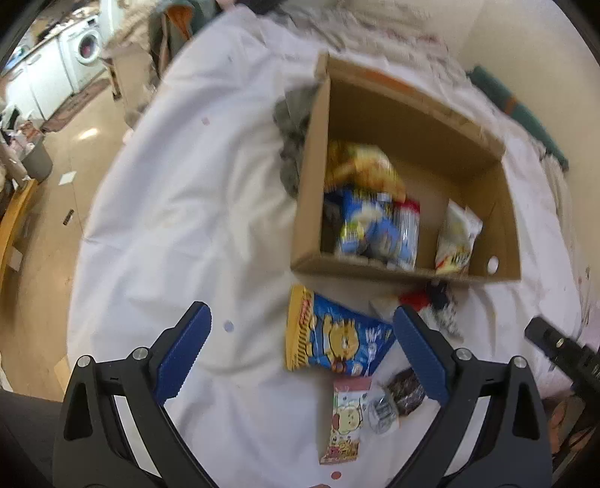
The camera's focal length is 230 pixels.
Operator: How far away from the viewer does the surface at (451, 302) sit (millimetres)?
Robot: Looks like 206mm.
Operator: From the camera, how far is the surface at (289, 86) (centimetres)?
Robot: The depth is 37.9cm.
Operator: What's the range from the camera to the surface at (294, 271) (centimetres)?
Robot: It's 22.9cm away.
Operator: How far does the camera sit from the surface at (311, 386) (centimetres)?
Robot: 18.1cm, roughly.
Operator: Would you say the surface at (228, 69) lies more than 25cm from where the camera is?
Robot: Yes
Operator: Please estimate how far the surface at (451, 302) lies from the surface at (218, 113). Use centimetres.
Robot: Just about 40.3cm.
